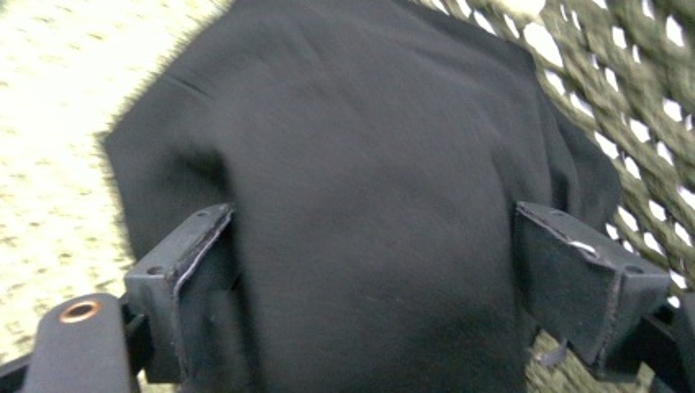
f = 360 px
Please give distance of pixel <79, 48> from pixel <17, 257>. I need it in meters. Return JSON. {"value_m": 0.114}
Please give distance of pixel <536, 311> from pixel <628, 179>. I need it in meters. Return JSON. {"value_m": 0.143}
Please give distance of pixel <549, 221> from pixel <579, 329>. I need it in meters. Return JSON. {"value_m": 0.024}
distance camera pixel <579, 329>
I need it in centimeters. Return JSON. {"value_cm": 7.2}
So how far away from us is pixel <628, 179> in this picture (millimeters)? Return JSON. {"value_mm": 182}
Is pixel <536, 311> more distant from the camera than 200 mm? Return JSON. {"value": false}
